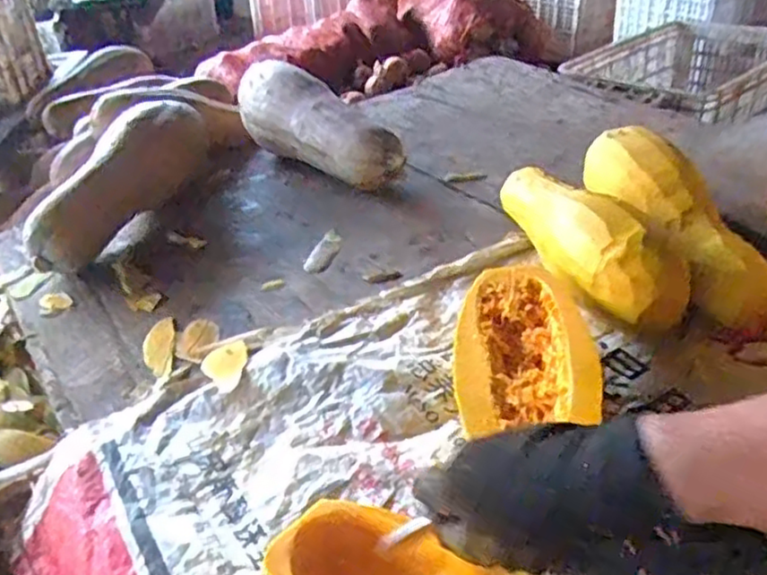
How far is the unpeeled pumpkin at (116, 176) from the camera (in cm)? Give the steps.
Edges: (30, 259), (196, 110)
True size: about 30.2 cm
Size in pixels = sqrt((196 - 30)^2 + (259 - 110)^2) = 223 px
Focal length: about 680 px
Distance = focal length * true size / size in pixels = 680 * 30.2 / 223 = 92.1 cm
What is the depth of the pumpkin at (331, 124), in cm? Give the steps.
Edges: (238, 86), (402, 168)
True size: about 27.4 cm
Size in pixels = sqrt((402 - 238)^2 + (168 - 86)^2) = 183 px
Distance = focal length * true size / size in pixels = 680 * 27.4 / 183 = 101.8 cm
